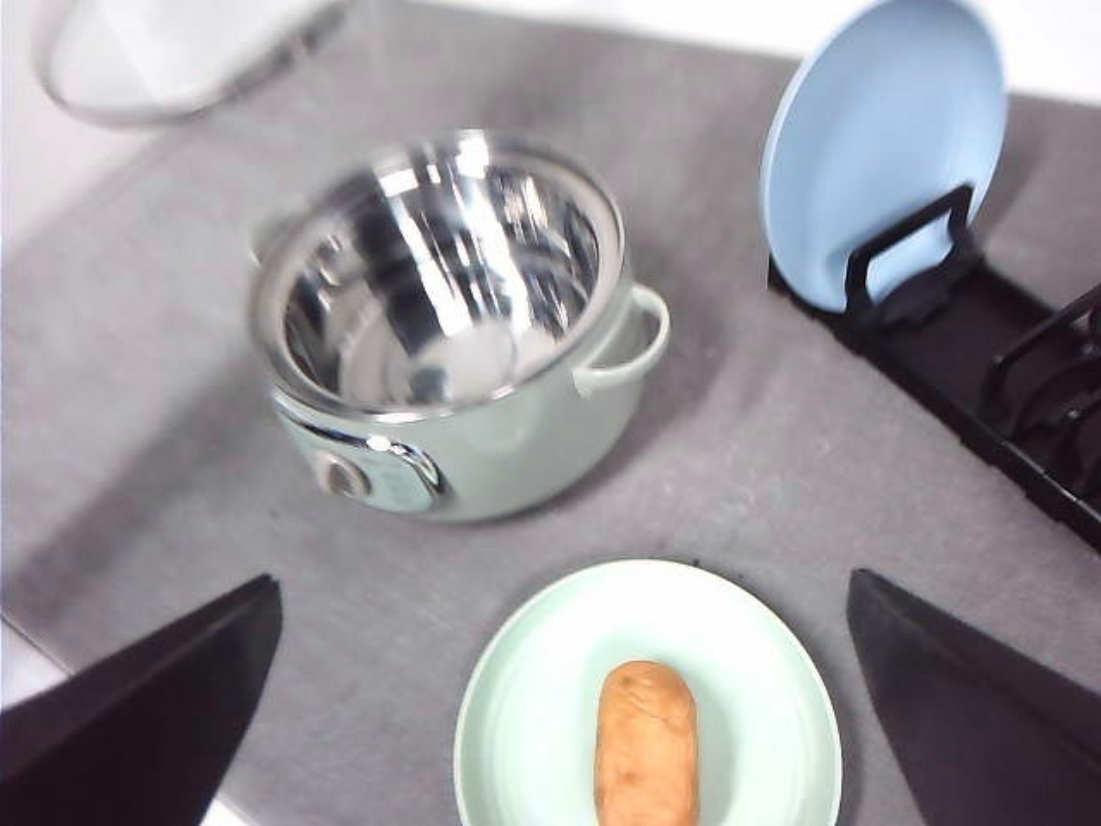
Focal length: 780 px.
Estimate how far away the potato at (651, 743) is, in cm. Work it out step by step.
Actual span ≈ 4.9 cm
Edge pixels: (597, 743), (697, 743)
Span in the image = 697 - 597 = 100 px
Depth = focal length · actual span / span in the image = 780 · 4.9 / 100 = 38.2 cm
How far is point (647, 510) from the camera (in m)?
0.512
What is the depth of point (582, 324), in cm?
44.0
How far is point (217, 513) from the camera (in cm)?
56.7
